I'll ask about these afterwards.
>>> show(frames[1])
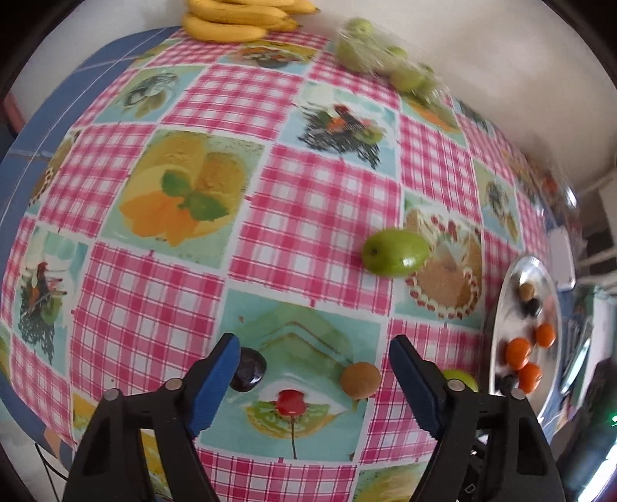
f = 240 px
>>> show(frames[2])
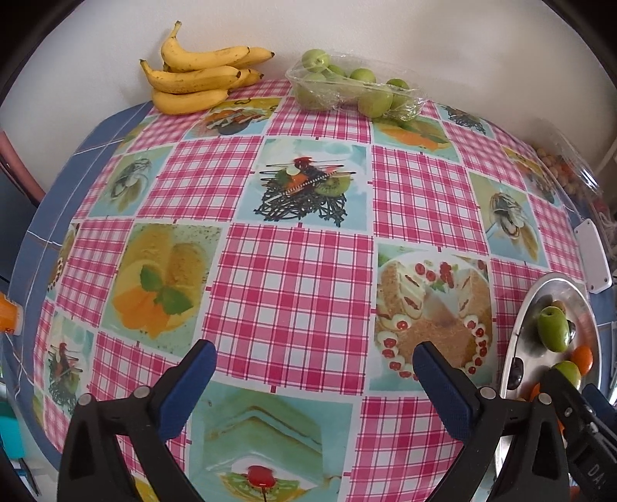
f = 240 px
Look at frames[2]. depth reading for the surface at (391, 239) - 7.5 inches
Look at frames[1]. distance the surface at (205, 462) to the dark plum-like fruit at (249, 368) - 3.5 inches
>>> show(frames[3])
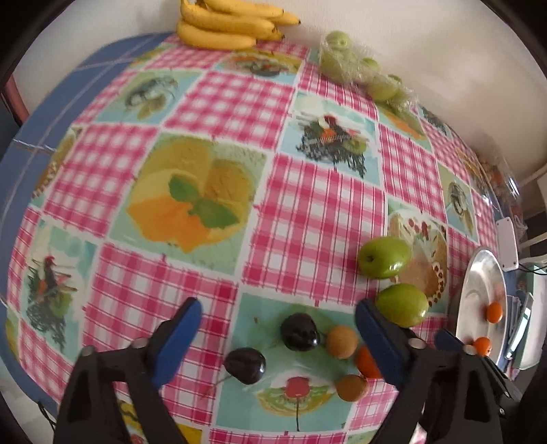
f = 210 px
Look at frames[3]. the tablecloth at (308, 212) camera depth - 7.0 inches
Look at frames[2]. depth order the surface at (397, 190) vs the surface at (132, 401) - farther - the surface at (397, 190)
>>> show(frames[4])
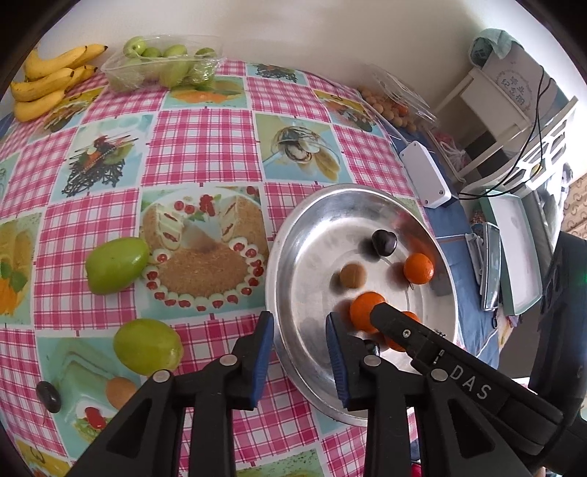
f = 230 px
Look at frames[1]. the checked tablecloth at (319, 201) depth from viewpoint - 7.1 inches
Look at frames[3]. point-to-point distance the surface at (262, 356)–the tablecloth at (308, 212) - 4.7 inches
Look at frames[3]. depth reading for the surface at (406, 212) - 8.1 inches
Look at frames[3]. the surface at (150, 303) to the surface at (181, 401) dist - 3.2 inches
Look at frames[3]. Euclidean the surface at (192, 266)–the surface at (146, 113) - 7.4 inches
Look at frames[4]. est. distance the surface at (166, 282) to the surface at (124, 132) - 7.6 inches
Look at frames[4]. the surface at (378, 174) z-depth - 11.8 inches
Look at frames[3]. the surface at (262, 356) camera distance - 4.9 inches
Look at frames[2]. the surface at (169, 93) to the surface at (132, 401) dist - 17.6 inches
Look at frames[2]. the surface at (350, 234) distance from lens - 7.6 inches
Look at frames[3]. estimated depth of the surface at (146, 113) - 6.8 inches
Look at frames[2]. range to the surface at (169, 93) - 10.3 inches
